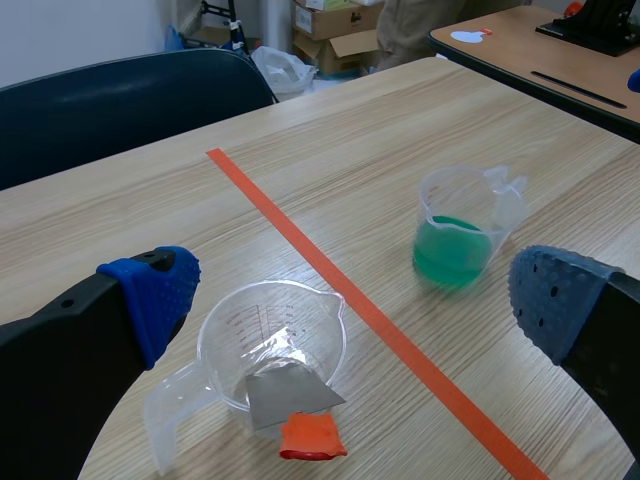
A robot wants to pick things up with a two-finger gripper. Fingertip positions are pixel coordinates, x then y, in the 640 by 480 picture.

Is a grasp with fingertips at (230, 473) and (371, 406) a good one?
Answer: Yes

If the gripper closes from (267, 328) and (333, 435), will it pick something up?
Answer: No

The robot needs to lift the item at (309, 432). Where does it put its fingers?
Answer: [[253, 459], [364, 439]]

